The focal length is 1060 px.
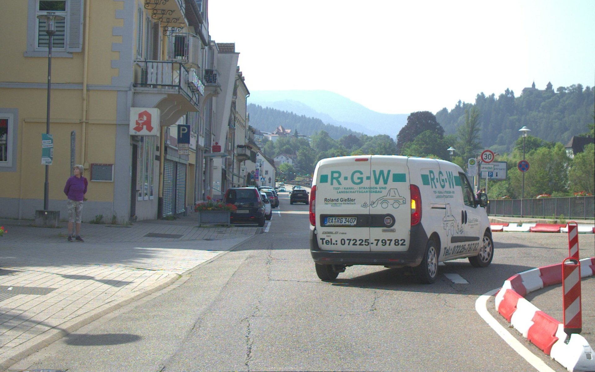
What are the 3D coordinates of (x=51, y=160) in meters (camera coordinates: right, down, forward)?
(-7.29, -0.65, 31.67)

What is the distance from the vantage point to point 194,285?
49.9ft

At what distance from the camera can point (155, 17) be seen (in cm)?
3428

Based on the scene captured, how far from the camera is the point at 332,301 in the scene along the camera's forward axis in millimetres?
13047

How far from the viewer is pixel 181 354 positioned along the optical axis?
30.1 ft

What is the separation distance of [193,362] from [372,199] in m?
6.44

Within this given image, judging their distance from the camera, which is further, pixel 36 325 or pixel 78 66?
pixel 78 66

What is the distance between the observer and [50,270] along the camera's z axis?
1652 centimetres

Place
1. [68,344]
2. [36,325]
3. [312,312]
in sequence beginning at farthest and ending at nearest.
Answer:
[312,312], [36,325], [68,344]

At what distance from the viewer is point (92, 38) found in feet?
103

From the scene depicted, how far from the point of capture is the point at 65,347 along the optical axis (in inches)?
383

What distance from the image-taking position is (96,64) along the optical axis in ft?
103

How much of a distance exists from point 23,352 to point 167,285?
228 inches

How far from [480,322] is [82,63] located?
886 inches

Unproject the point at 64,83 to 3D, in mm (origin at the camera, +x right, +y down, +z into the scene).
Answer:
(-6877, -2909, 31628)

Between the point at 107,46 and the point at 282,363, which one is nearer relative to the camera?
the point at 282,363

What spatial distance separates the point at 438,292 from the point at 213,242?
11707 mm

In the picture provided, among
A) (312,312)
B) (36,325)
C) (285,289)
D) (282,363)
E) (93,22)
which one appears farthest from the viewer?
(93,22)

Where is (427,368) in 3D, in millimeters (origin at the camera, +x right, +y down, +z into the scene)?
(1050, 1478, 8471)

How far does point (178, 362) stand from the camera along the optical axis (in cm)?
888

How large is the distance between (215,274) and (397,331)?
6590 millimetres

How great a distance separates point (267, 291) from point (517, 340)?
4.88 m

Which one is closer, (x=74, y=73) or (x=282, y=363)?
(x=282, y=363)
